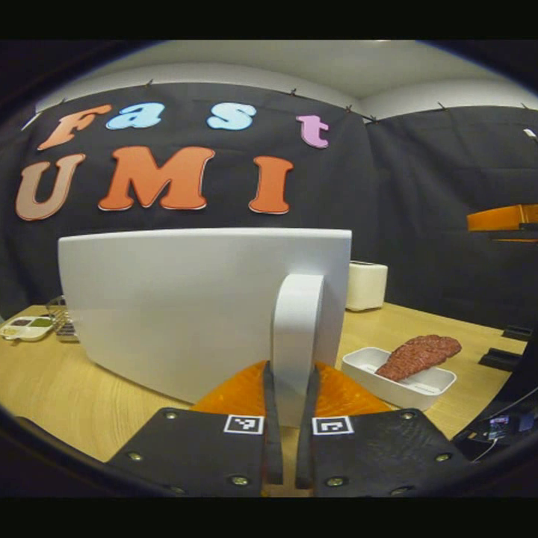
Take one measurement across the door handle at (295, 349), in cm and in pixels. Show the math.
Physical size ≈ 2.2 cm
Opposite edges: (271, 346), (313, 352)
Size in pixels = √((313 - 271)² + (352 - 346)²) = 42 px
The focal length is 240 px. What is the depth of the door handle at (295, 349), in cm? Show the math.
Distance from the camera = focal length · physical size / size in pixels = 240 · 2.2 / 42 = 12.6 cm
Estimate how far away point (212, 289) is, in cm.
14.7
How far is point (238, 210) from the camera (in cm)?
78.0
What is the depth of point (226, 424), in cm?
6.9
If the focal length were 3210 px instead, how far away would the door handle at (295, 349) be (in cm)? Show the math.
Distance from the camera = focal length · physical size / size in pixels = 3210 · 2.2 / 42 = 168.1 cm
